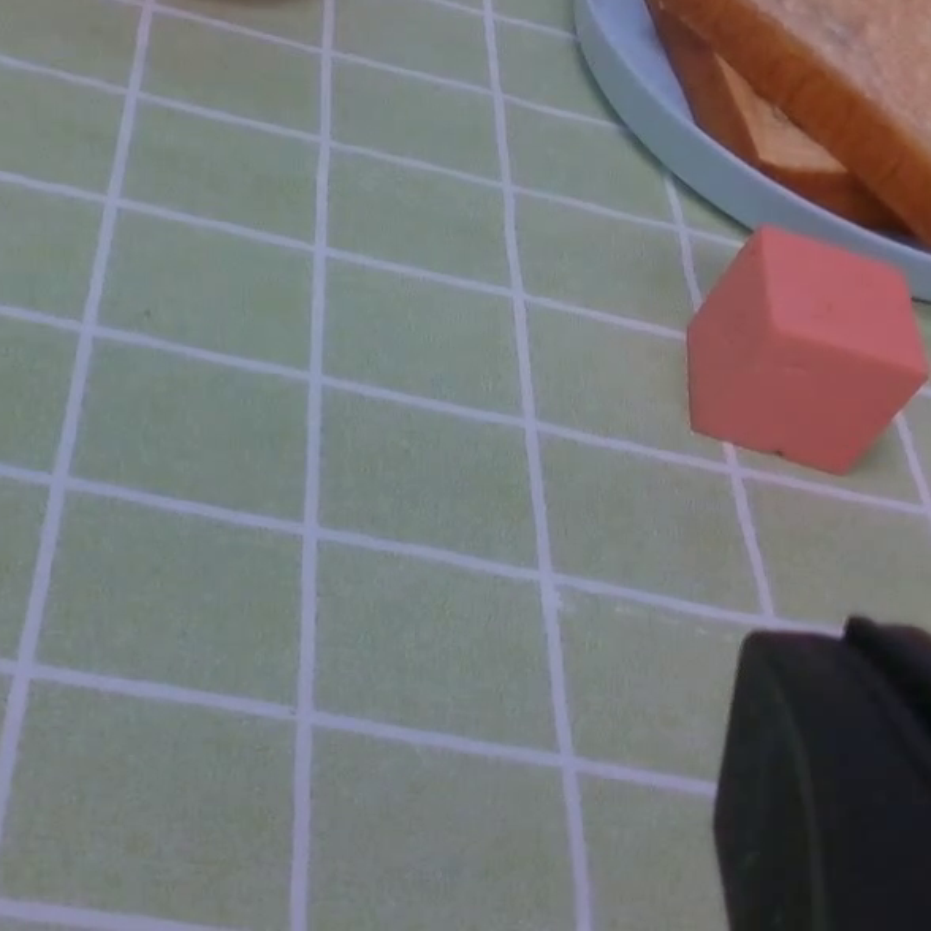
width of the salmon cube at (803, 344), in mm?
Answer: Approximately 50 millimetres.
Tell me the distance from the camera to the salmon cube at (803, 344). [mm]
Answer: Approximately 293 millimetres.
